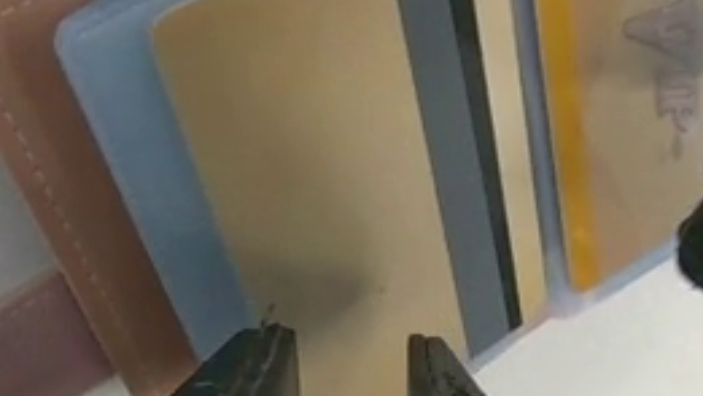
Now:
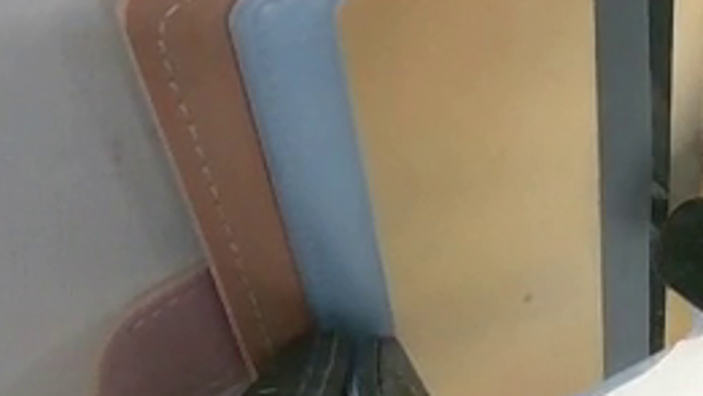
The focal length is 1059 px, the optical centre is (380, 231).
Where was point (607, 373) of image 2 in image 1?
[472, 352]
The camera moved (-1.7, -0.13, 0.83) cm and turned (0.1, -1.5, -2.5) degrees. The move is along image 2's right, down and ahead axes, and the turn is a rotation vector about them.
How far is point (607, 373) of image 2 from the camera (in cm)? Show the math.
In image 1: (472, 352)
Lens distortion: small
With the camera's turn undone = (472, 352) rotated by (-0.1, 1.5, 2.5) degrees = (495, 359)
Parallax in x = 495 - 607 = -112 px
Pixels from centre = 495 - 380 = 115 px
Depth = (focal length * move right - pixels from centre * move ahead) / parallax = (1059 * (-1.7) - 115 * 0.83) / (-112) = (-1800.3 - 95.45) / (-112) = -1895.75 / (-112) = 16.9 cm
